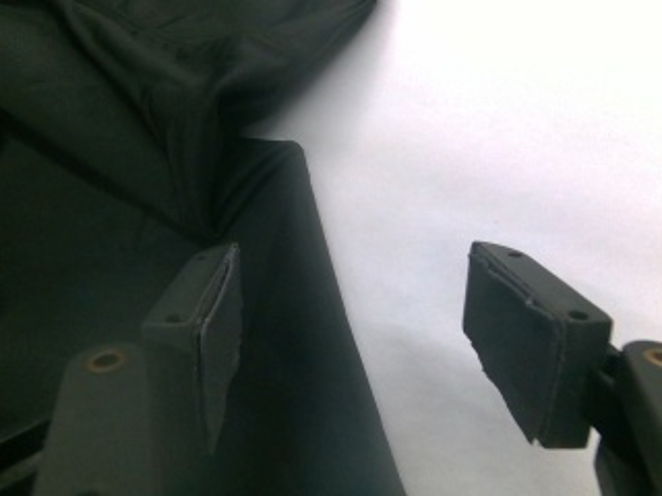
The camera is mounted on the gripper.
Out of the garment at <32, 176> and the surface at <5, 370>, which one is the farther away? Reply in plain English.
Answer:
Farther: the garment at <32, 176>
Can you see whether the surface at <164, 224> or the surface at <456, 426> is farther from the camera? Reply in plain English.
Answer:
It's the surface at <164, 224>.
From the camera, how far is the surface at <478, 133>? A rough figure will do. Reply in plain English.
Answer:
That's 174 millimetres.
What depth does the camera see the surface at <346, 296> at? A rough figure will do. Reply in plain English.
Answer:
It's roughly 134 millimetres from the lens.
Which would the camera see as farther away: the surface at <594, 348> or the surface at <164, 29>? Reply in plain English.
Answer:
I think the surface at <164, 29>.
